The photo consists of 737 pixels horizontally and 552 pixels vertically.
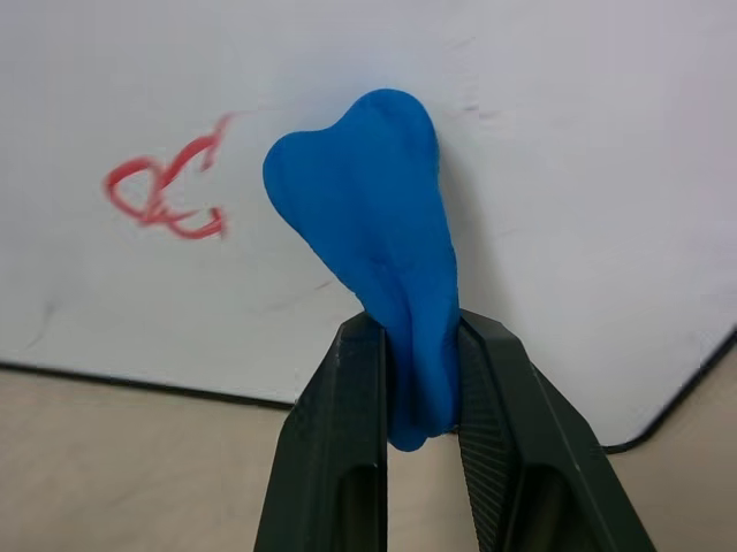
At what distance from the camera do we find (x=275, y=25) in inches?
3.68

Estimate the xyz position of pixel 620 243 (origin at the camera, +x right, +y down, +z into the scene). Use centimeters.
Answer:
(6.5, -0.8, 11.4)

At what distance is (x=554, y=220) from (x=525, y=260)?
13 mm

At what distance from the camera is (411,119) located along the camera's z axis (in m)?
0.090

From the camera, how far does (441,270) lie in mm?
89

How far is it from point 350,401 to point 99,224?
3.83 inches

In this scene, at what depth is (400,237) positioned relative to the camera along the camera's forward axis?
0.293ft

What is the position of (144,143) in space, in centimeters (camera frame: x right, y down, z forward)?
(-5.3, -3.2, 10.9)

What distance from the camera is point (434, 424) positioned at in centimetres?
8.5

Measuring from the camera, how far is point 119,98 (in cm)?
10.3

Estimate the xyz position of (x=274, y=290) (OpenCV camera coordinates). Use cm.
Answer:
(-2.6, 0.4, 13.3)

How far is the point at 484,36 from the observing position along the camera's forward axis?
9.2 centimetres

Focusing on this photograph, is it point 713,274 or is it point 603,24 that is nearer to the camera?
point 603,24

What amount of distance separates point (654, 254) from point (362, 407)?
94 mm

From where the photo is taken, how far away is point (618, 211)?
0.360 feet

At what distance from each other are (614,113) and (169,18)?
96mm

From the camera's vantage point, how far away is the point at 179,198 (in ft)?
0.387

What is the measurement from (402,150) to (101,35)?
0.222ft

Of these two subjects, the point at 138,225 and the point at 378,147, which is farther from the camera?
the point at 138,225

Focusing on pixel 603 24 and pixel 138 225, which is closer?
pixel 603 24
